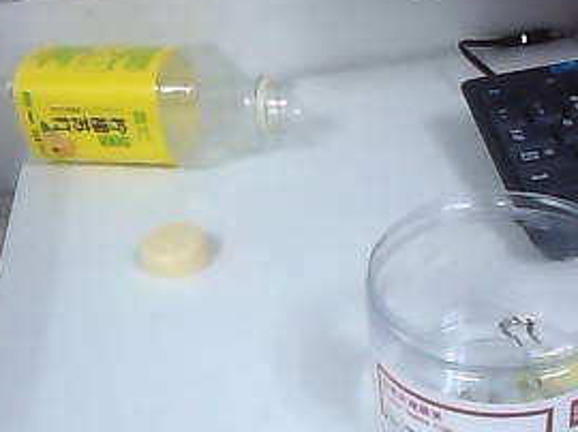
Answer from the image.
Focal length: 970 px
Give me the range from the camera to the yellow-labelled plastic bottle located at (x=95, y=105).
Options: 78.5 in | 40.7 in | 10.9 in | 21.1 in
21.1 in
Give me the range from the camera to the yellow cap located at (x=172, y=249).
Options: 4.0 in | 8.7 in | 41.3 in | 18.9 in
18.9 in
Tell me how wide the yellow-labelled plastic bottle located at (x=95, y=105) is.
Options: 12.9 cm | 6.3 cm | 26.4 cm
6.3 cm
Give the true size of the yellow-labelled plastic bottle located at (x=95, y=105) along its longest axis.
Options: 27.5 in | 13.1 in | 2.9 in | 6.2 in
6.2 in
